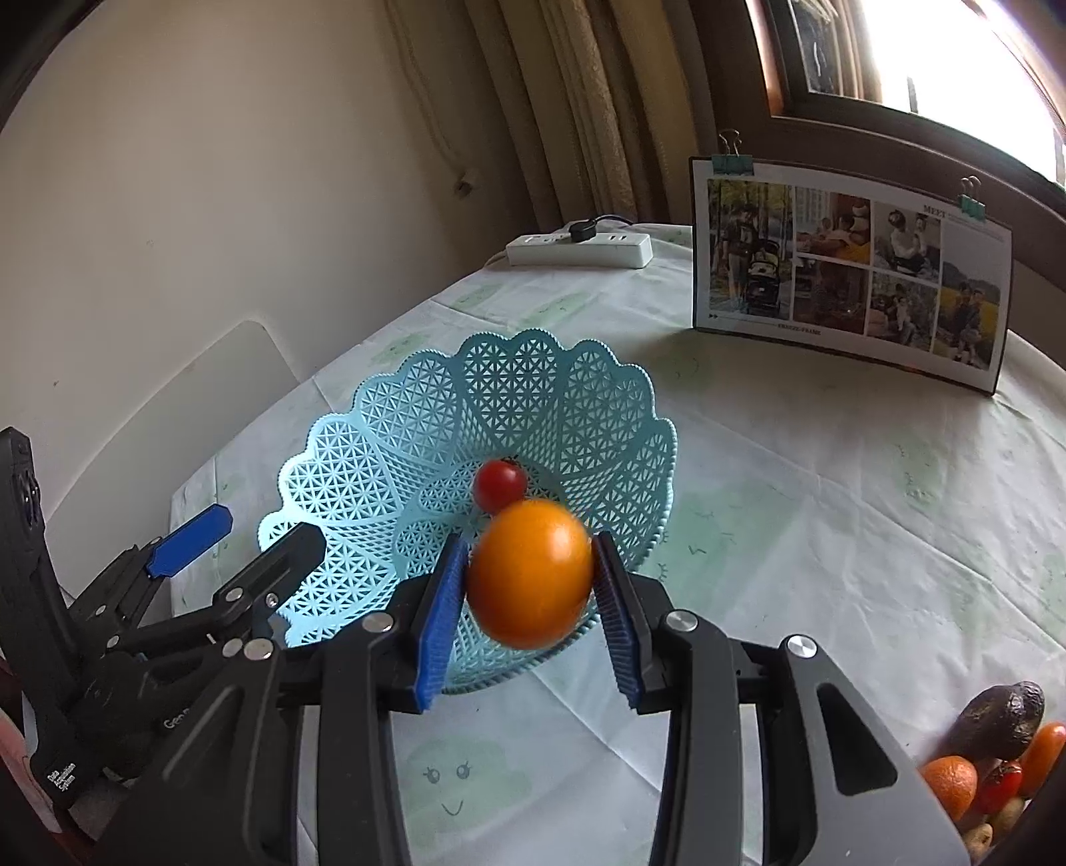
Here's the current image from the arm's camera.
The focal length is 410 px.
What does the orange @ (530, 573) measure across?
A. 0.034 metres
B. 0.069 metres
A.
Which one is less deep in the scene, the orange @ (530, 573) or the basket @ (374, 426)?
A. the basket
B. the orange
B.
